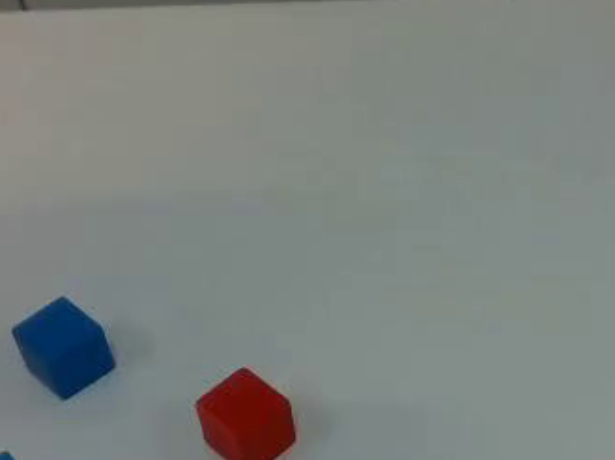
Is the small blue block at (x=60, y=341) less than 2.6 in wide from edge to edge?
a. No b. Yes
b. Yes
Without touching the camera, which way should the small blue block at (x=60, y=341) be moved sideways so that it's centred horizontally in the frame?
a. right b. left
a. right
